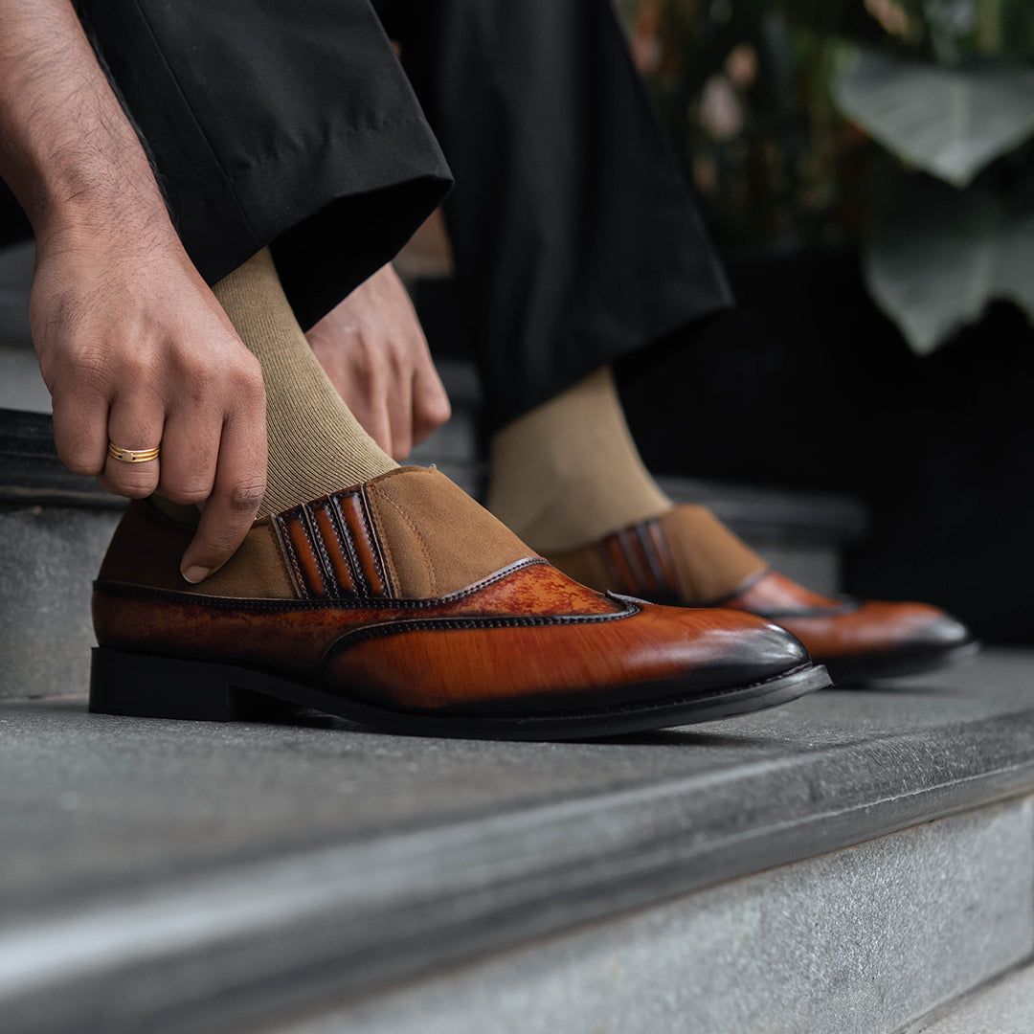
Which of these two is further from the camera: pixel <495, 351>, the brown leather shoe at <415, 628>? pixel <495, 351>
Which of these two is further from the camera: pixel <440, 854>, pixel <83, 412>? pixel <83, 412>
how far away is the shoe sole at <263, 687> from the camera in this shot about 0.669m
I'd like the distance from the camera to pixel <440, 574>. about 0.641m
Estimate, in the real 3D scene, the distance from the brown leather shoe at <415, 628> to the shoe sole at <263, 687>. about 0.076m
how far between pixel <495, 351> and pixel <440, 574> about 0.274m
